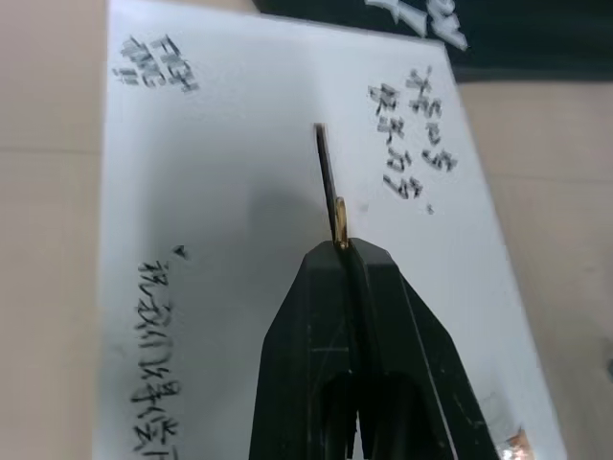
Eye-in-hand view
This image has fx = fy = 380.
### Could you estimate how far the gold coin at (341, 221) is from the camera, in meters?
roughly 0.112 m

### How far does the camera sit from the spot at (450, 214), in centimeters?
roughly 12.8 cm

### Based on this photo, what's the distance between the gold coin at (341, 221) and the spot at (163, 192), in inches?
roughly 2.0 in

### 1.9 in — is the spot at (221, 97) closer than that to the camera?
no

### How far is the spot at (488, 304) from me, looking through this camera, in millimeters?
roughly 123 mm

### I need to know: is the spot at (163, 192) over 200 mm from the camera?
no

